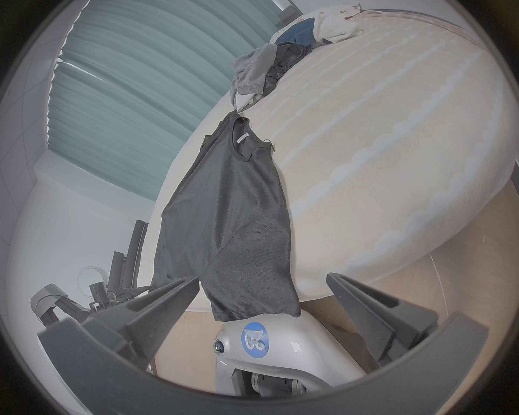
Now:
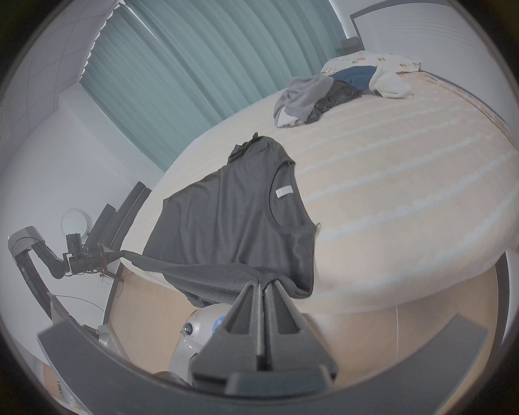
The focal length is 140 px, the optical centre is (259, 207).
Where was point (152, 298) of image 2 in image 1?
[185, 326]
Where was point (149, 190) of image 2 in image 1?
[147, 224]
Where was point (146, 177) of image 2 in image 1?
[141, 213]
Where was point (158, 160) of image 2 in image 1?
[147, 193]
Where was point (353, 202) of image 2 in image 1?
[337, 143]
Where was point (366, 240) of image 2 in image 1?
[372, 178]
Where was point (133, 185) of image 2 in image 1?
[133, 225]
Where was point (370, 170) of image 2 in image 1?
[344, 104]
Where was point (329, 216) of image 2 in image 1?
[314, 169]
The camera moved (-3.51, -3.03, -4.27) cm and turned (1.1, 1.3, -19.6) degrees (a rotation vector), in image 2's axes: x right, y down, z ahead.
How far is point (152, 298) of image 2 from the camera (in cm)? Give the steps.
Same point in image 1: (185, 326)
Lens distortion: too large to triangulate
Depth by eye ≈ 91.9 cm
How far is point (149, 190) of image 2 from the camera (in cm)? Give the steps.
Same point in image 1: (147, 224)
Lens distortion: too large to triangulate
Depth by eye ≈ 208.1 cm
